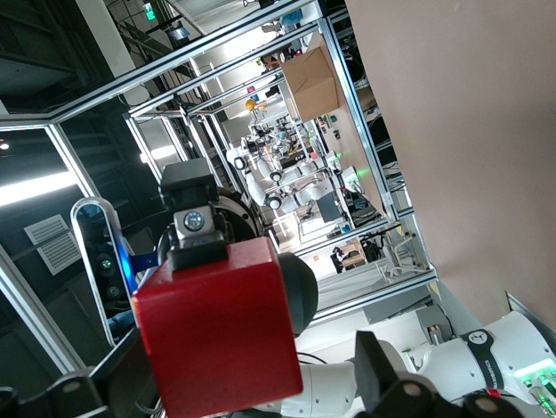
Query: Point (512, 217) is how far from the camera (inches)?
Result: Point (512, 217) sits about 25.9 in away.
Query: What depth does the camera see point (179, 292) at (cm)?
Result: About 12.1 cm.
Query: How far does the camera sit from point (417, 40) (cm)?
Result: About 75.7 cm from the camera.
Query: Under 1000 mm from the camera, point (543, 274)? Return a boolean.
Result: True
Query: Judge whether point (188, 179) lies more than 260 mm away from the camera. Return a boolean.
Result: False
